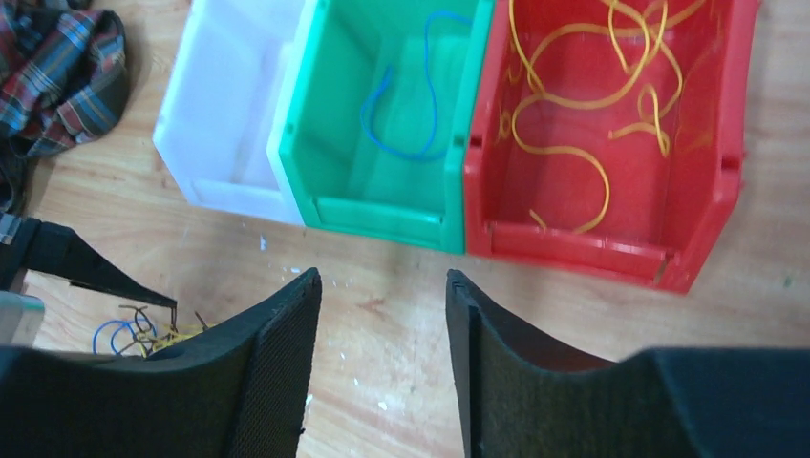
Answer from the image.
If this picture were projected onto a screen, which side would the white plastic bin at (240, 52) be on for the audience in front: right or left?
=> left
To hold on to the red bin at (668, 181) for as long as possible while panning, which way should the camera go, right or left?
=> right
